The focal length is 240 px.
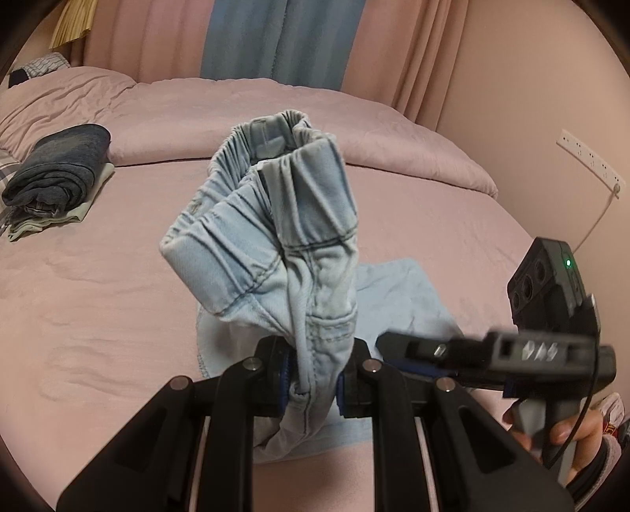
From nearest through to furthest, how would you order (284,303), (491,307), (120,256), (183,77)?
(284,303) < (120,256) < (491,307) < (183,77)

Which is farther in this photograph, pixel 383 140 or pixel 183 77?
pixel 183 77

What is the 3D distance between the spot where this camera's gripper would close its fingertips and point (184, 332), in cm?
12.3

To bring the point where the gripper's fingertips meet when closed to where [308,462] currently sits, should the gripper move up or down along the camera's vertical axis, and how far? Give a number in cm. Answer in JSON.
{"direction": "down", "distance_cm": 10.9}

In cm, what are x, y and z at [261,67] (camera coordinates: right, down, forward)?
(-22.5, -84.3, 81.1)

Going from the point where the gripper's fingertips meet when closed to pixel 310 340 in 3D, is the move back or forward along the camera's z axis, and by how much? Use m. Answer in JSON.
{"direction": "back", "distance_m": 0.049}

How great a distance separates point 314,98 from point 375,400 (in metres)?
0.942

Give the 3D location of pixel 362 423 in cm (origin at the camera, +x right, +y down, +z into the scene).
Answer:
(3.9, 12.7, 15.1)

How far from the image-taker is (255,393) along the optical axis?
0.224ft

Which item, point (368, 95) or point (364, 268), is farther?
point (368, 95)

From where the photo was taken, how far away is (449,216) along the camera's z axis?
1.492 ft

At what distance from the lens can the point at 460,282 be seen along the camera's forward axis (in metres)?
0.298

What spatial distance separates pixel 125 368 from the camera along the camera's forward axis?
0.138 metres

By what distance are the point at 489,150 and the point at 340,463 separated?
1.335m

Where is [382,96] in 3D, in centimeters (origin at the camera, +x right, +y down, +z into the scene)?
(37.5, -85.5, 103.9)

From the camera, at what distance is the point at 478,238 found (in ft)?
1.358

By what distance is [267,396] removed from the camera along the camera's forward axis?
0.067 meters

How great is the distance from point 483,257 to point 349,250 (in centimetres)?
41.6

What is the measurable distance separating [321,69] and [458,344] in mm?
1203

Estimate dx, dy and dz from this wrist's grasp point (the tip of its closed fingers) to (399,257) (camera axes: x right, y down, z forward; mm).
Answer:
(118, -34, 179)

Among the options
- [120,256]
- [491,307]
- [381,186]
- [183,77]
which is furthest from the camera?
[183,77]

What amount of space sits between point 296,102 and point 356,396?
2.652ft

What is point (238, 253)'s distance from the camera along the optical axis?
8.1cm

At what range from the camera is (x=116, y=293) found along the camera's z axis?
0.184 m

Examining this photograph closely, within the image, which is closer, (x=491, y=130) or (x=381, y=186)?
(x=381, y=186)

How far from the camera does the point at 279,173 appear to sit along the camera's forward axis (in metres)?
0.075

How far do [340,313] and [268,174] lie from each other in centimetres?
5.2
